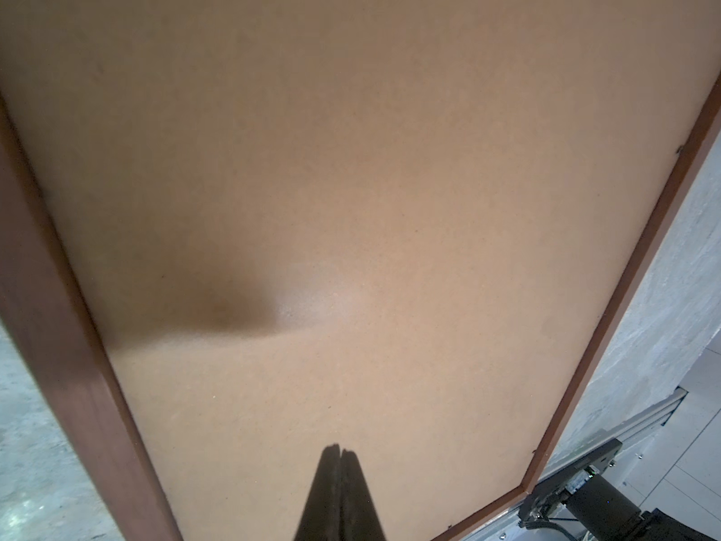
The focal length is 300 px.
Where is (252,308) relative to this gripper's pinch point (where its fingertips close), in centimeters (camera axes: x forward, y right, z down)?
(0.9, -2.9, -4.2)

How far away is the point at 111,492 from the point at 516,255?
7.72 inches

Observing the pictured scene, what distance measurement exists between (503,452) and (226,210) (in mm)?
311

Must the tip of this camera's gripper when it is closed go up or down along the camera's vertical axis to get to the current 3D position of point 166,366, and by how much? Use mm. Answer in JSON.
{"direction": "up", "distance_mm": 25}

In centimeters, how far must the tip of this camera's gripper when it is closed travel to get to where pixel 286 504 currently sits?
9.6

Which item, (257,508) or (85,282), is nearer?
(85,282)

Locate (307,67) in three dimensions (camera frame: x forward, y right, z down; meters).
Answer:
(0.081, -0.015, -0.050)

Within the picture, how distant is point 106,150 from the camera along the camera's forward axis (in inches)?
2.63

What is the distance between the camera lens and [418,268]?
130 mm

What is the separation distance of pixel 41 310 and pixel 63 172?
32mm

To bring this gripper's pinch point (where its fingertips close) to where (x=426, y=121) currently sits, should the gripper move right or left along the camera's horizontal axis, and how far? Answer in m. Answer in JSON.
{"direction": "right", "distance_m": 0.030}

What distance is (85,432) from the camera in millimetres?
85

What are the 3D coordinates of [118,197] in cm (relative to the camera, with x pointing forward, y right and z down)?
(7.1, -6.0, -1.7)

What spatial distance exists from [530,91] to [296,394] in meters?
0.145

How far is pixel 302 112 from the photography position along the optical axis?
84 millimetres

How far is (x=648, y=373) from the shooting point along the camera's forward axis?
1.416 ft

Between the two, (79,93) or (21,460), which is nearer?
(79,93)

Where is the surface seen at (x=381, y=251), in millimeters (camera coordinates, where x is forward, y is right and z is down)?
(117, 7, -6)

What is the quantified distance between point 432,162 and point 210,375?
0.107m

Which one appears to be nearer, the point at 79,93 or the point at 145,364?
the point at 79,93

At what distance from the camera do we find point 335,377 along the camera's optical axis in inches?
5.28

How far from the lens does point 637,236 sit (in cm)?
22.3

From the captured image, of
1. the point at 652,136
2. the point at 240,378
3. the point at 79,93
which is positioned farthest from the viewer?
the point at 652,136

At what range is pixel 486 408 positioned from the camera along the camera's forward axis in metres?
0.223

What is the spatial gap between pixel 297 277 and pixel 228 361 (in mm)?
38

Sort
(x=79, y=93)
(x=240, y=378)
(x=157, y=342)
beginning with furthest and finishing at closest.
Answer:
(x=240, y=378) → (x=157, y=342) → (x=79, y=93)

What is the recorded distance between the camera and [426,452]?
208 millimetres
